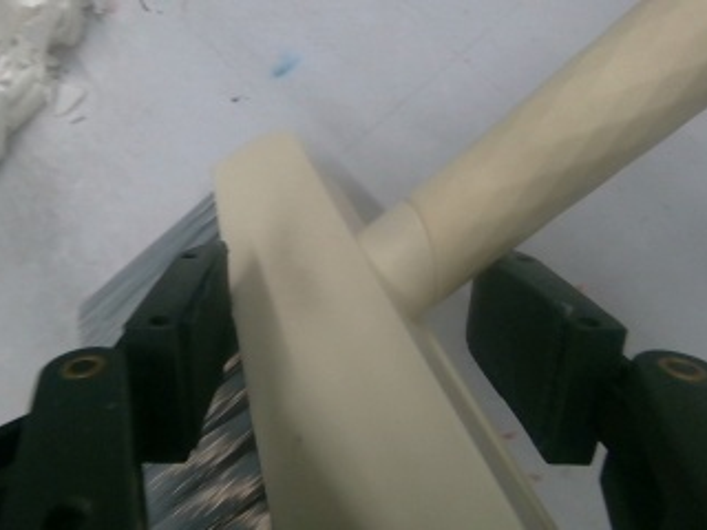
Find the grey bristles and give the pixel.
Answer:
(210, 440)

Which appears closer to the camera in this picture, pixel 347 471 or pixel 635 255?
pixel 347 471

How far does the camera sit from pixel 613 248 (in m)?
0.148

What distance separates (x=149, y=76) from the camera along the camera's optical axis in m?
0.192

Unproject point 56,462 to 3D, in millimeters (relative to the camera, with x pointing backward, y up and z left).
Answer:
(-50, -22, 33)

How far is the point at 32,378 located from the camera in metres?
0.155

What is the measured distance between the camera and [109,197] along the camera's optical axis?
0.573 feet

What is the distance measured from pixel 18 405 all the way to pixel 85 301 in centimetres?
4.0

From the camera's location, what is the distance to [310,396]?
73mm

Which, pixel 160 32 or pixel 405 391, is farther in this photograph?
pixel 160 32

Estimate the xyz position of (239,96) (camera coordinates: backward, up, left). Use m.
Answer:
(-0.183, 0.066, 0.044)

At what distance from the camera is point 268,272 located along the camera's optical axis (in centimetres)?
9.2

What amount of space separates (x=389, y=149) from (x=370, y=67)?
37 mm

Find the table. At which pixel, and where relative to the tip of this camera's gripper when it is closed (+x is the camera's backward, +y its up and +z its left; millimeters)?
(12, 255), offset (-59, 10, 129)

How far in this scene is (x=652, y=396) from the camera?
0.212 feet

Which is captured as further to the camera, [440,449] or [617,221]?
[617,221]

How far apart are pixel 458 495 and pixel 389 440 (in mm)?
11

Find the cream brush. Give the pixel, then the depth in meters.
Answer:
(343, 365), 0.076 meters

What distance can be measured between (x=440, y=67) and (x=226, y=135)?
0.270 ft

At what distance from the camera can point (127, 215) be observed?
0.171 metres
